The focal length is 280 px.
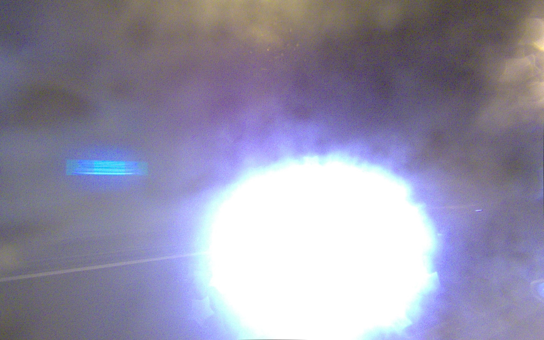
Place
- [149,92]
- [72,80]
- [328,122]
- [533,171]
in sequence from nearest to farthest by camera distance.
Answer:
[72,80]
[149,92]
[328,122]
[533,171]

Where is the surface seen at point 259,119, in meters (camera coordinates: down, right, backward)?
(-1.35, -0.40, -7.45)

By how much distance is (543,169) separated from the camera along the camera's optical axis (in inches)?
675

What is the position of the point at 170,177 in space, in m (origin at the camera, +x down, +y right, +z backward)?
(0.12, -2.35, -6.29)

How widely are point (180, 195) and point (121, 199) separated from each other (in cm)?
117

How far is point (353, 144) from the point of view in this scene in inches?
367

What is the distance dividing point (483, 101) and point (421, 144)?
4.10m

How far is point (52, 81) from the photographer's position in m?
5.18

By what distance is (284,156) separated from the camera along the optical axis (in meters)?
7.96

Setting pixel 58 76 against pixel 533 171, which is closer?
pixel 58 76

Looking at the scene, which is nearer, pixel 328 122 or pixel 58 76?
pixel 58 76

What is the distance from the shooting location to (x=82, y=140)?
18.0 ft

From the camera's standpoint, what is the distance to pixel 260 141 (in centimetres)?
753

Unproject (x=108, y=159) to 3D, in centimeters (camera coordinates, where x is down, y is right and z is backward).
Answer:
(-25, -338, -568)

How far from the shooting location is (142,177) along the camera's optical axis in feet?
19.7

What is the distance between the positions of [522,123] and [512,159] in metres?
1.93

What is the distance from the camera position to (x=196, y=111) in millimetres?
6606

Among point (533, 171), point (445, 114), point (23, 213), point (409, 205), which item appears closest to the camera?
point (409, 205)

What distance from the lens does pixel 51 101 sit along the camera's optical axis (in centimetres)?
520

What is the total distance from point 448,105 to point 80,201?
42.3 ft

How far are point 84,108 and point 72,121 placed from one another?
33 centimetres

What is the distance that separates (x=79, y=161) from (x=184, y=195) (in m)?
2.11

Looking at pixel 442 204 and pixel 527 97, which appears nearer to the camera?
pixel 442 204
